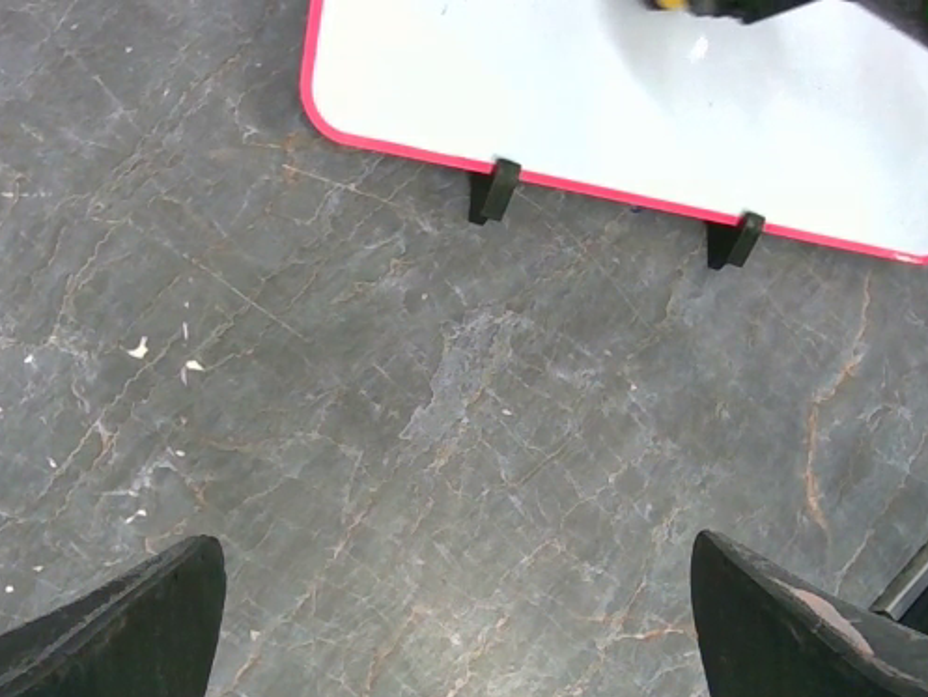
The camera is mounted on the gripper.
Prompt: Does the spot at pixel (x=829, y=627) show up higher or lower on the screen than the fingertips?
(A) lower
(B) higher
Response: A

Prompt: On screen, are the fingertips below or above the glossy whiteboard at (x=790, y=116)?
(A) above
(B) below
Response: B

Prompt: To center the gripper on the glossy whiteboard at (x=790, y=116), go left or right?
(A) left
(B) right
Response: B

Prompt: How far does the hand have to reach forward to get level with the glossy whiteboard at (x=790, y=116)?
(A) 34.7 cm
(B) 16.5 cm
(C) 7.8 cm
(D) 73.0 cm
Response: A

